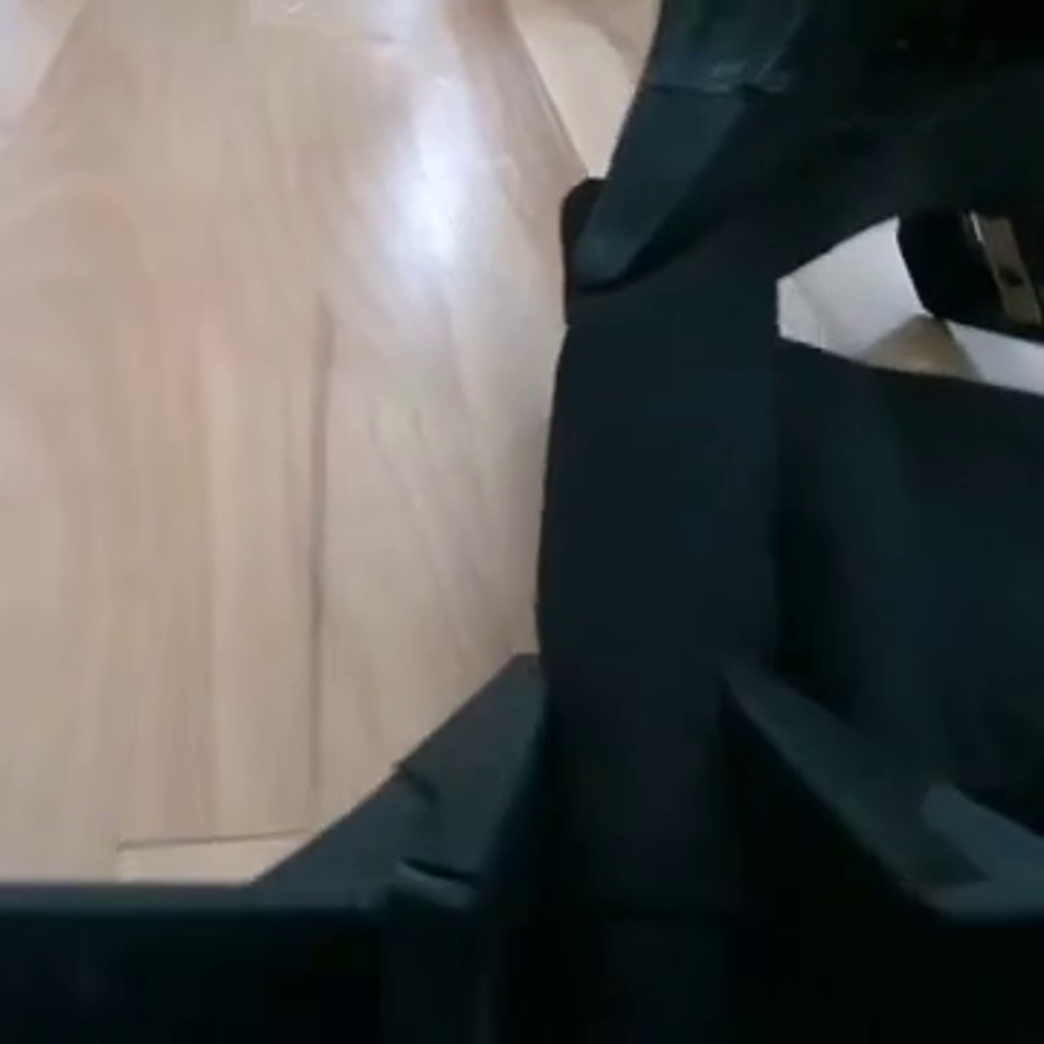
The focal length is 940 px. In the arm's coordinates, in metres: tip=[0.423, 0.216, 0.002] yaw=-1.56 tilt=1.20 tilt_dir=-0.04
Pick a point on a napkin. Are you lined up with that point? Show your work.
Napkin: pixel (648, 627)
Spot straight below the gripper: (633, 686)
Error right in the picture ≈ 0.001 m
Error up in the picture ≈ 0.002 m
Picture right, in the arm's axes = (cos(yaw), sin(yaw)) = (cos(-1.56), sin(-1.56)) = (0.011, -1.000)
Picture up, in the arm's axes = (-sin(yaw), cos(yaw)) = (1.000, 0.011)
Move = error right * picture right + error up * picture up = 0.001 * (0.011, -1.000) + 0.002 * (1.000, 0.011) = (0.002, -0.001) m
Target = tip + move = (0.423, 0.216) + (0.002, -0.001) = (0.425, 0.215) m
Length of the move = sqrt(0.002^2 + (-0.001)^2) = 0.002 m
Lined up (within 0.02 m)? 0.002 < 0.02, so yes
